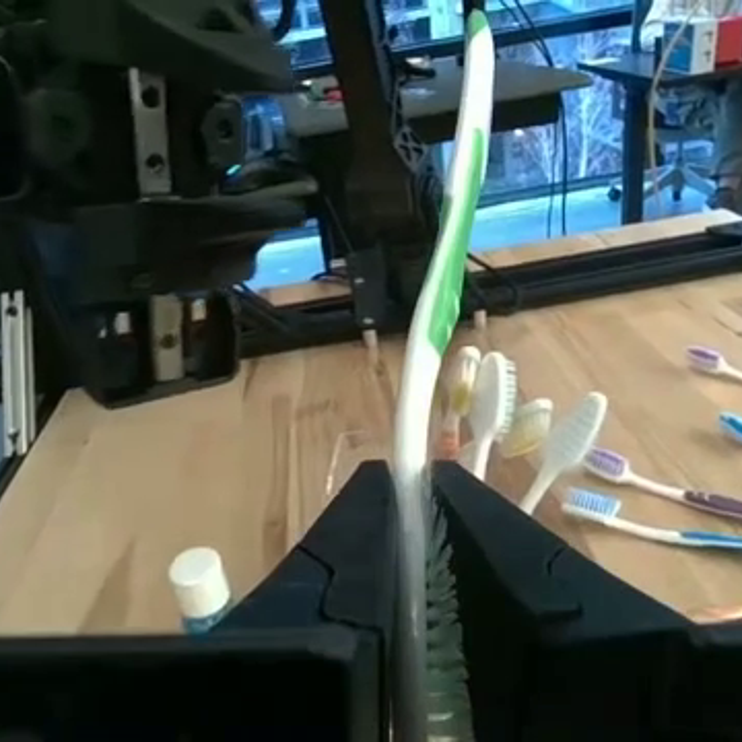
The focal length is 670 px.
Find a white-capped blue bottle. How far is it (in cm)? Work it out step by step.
Location: (200, 584)
Edges: (177, 596), (226, 581)
Apparent size = sqrt((226 - 177)^2 + (596 - 581)^2) = 51 px
Real size ≈ 2.1 cm
Depth = focal length * real size / apparent size = 670 * 2.1 / 51 = 27.6 cm
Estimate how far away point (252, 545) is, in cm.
42.3
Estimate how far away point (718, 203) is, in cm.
272.1
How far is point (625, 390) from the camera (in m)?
0.507
